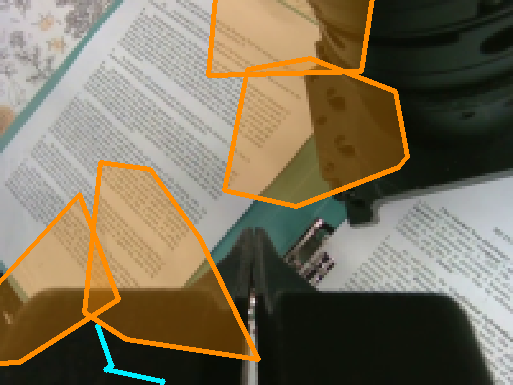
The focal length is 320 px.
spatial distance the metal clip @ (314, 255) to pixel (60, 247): 0.20 m
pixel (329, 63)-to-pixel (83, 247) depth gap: 0.12 m
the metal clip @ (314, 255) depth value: 0.20 m
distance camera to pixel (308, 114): 0.22 m
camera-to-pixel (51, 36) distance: 0.29 m
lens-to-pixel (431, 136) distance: 0.09 m
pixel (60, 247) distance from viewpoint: 0.25 m
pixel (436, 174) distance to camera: 0.10 m
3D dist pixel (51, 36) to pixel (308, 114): 0.25 m
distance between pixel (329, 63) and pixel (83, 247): 0.22 m
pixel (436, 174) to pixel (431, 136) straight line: 0.01 m
